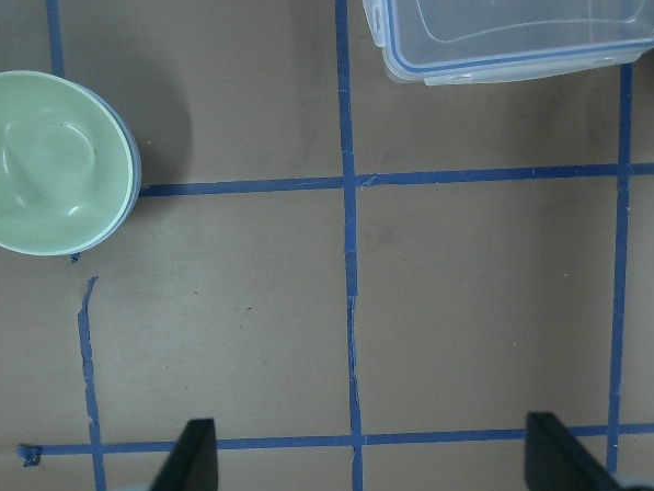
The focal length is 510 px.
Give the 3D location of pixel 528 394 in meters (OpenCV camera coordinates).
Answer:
(0.186, 0.137, 0.470)

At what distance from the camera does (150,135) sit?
0.446 m

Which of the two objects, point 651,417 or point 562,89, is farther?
point 651,417

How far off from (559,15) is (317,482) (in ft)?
1.520

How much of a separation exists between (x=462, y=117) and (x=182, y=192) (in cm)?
25.3

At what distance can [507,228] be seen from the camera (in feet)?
1.470

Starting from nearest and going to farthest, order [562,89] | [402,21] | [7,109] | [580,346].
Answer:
[402,21], [7,109], [562,89], [580,346]

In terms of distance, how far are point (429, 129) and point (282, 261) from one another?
17.3 centimetres

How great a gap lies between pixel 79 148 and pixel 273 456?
32.9cm

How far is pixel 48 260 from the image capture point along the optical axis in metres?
0.464

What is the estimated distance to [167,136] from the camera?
44.6cm

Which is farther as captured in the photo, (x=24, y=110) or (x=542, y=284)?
(x=542, y=284)

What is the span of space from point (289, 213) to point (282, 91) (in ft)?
0.343

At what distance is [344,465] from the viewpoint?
484 millimetres

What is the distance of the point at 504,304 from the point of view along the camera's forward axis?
0.458 m

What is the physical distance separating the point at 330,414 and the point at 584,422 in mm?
237

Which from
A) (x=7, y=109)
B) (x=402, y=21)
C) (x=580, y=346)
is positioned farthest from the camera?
(x=580, y=346)

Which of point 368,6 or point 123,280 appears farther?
point 123,280

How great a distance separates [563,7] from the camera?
16.10 inches

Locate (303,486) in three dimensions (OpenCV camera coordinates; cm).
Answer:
(-2.2, 23.0, 48.8)

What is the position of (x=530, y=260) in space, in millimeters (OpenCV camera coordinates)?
(181, 13, 451)

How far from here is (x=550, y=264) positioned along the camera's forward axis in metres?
0.452

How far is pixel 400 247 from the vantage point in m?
0.453
